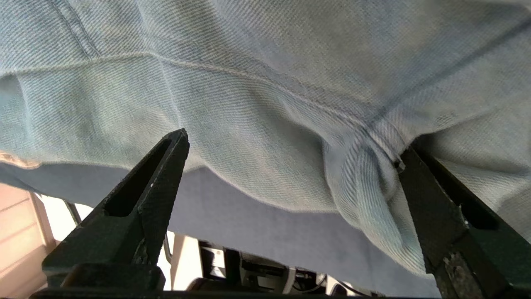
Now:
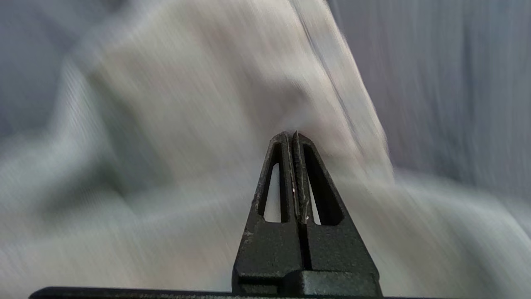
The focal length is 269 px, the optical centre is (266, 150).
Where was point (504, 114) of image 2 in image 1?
out of view
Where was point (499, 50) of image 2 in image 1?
out of view
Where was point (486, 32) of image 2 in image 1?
out of view
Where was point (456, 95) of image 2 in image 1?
out of view
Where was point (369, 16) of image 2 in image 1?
out of view
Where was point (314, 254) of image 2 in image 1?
on the gripper
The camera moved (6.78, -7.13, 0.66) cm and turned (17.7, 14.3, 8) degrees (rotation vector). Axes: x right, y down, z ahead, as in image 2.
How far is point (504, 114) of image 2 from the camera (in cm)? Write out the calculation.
In image 1: out of view, so can't triangulate
Depth by eye ≈ 15.1 cm
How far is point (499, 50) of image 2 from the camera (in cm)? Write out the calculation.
In image 1: out of view, so can't triangulate
Depth by eye ≈ 15.0 cm
